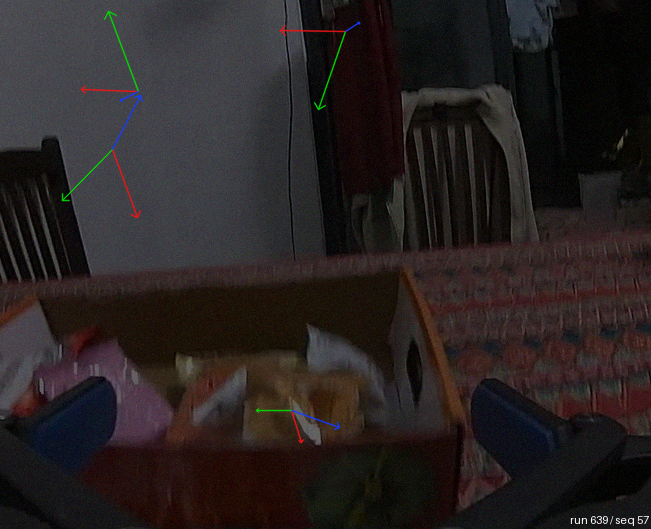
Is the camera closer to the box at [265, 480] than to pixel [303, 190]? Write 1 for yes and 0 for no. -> 1
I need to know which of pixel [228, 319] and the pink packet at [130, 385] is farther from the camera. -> Pixel [228, 319].
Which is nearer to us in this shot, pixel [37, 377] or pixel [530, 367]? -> Pixel [37, 377].
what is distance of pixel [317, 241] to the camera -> Approx. 2.030 m.
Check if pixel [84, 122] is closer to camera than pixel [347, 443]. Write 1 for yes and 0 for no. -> 0
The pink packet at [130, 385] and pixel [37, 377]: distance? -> Approx. 0.061 m.
